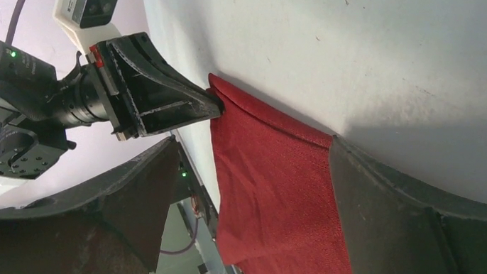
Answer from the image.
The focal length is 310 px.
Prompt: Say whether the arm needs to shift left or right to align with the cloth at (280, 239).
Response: right

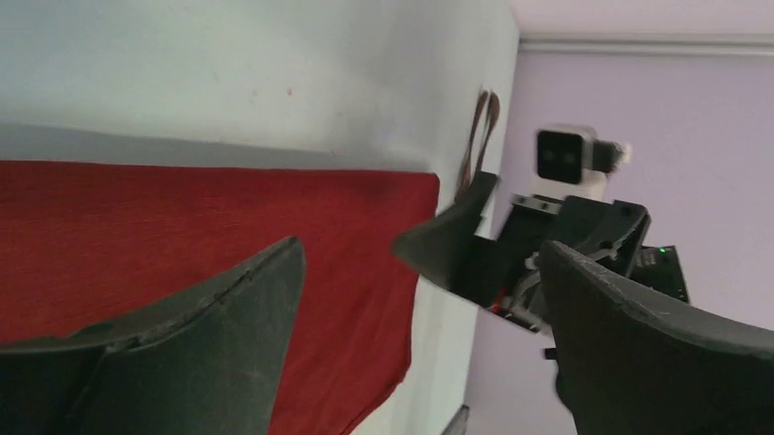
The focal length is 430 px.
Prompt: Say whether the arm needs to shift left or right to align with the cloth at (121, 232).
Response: left

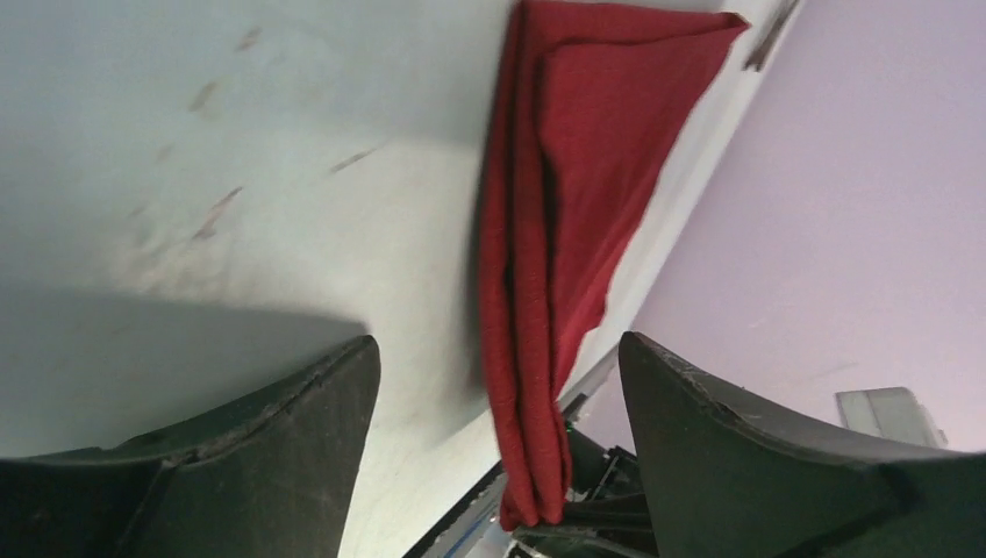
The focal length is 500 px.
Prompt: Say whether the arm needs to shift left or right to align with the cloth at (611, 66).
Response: right

